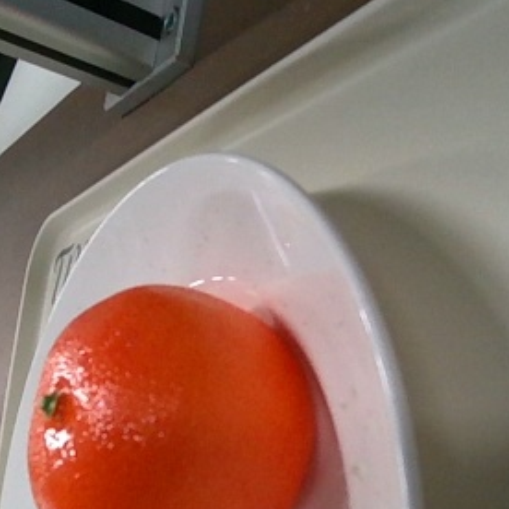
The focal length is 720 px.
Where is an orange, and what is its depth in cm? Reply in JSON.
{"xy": [174, 417], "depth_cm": 15.0}
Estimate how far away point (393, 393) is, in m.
0.120
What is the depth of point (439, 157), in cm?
16.4
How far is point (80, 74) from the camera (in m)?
0.324
